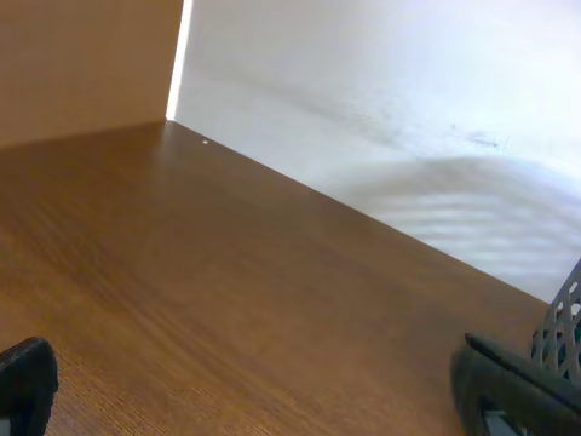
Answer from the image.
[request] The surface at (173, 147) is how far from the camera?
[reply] roughly 642 mm
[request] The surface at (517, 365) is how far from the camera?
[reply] roughly 81 mm
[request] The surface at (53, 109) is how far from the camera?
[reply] roughly 516 mm
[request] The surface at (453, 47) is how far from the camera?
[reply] roughly 530 mm
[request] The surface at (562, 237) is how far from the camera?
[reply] roughly 546 mm
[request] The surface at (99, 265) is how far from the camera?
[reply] roughly 357 mm
